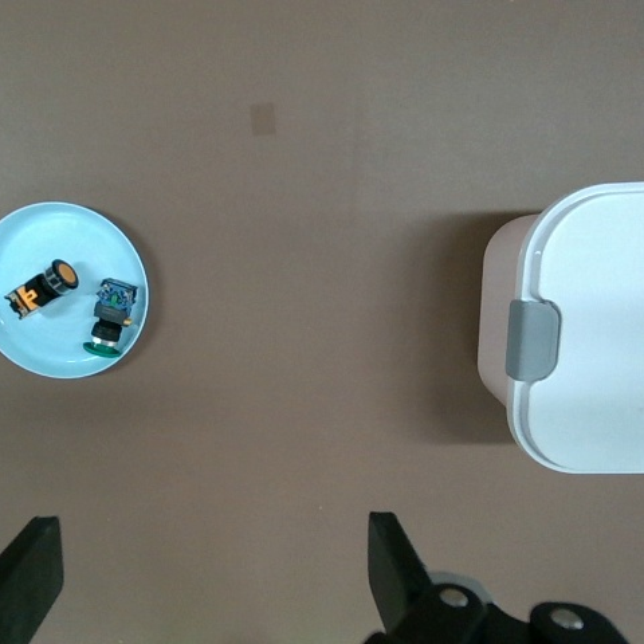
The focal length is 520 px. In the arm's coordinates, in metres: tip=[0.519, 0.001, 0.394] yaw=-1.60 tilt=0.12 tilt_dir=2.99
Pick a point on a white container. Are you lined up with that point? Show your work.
White container: at (578, 275)
Spot straight below the gripper: (247, 306)
Offset right in the picture ≈ 0.261 m
Offset up in the picture ≈ 0.047 m
Picture right, in the arm's axes = (cos(yaw), sin(yaw)) = (cos(-1.60), sin(-1.60)) = (-0.029, -1.000)
Picture up, in the arm's axes = (-sin(yaw), cos(yaw)) = (1.000, -0.029)
Move = offset right × picture right + offset up × picture up = 0.261 × (-0.029, -1.000) + 0.047 × (1.000, -0.029) = (0.039, -0.262) m
Target = tip + move = (0.519, 0.001) + (0.039, -0.262) = (0.558, -0.261) m
Length of the move = √(0.039² + (-0.262)²) = 0.265 m
Lined up (within 0.02 m)? 0.265 ≥ 0.02, so no
